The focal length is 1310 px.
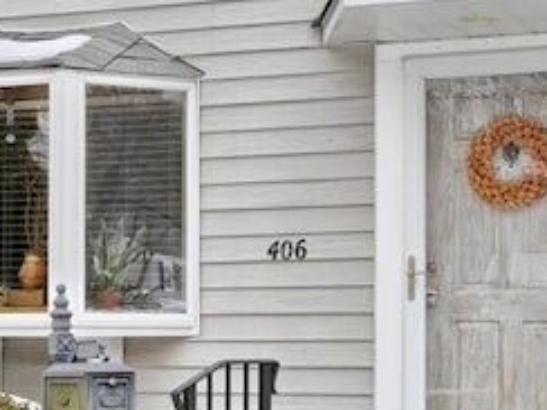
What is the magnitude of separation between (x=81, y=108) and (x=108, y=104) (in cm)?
13

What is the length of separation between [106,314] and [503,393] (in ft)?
5.81

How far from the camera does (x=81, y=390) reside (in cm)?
490

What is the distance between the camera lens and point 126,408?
198 inches

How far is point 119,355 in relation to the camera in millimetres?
5974

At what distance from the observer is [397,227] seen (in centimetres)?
545

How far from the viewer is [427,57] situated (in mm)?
5480

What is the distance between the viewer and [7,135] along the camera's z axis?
602 centimetres

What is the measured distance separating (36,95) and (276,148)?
3.52ft

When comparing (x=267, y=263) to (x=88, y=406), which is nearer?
(x=88, y=406)

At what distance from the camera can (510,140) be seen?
5368 millimetres

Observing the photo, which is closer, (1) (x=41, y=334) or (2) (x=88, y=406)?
(2) (x=88, y=406)

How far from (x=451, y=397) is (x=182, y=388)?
1.32 metres

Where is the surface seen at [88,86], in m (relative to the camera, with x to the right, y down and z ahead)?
(-0.79, -0.51, 5.89)

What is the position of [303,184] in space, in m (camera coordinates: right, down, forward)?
(0.13, -0.09, 5.75)

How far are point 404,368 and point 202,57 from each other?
5.59ft

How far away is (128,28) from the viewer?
619 centimetres

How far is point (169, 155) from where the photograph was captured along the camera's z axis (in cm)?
600

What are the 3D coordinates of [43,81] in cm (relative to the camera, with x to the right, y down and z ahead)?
(-98, -53, 590)

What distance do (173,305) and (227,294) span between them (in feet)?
0.82
